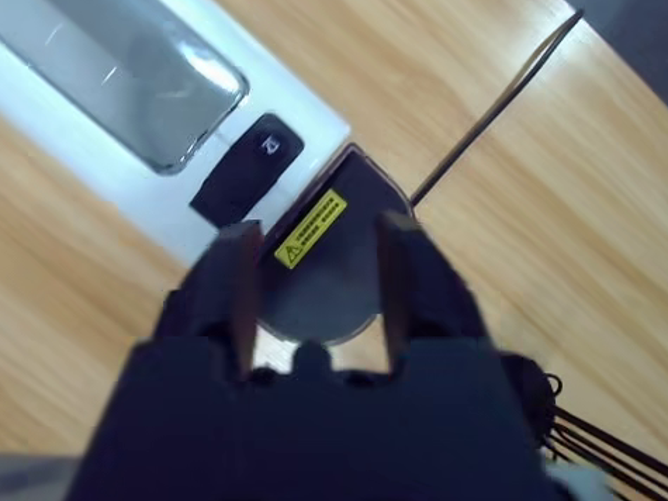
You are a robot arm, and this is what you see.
The spot at (386, 179) lies at roughly 9 in from the camera.
A string stretched from the white coffee machine located at (61, 69) to the spot at (386, 179) would measure 6 in.
The picture puts the white coffee machine located at (61, 69) at a depth of 6 in.
The camera's distance to the spot at (643, 110) is greater than its distance to the spot at (263, 127) by 11 in.
Looking through the camera, the spot at (116, 310) is about 14 in away.
Out of the spot at (66, 318) and the spot at (564, 207), closest to the camera is the spot at (66, 318).
Measured from the camera, the spot at (485, 268) is 16 in away.
The vector from the spot at (263, 127) to the spot at (66, 318) has a length of 12 in.
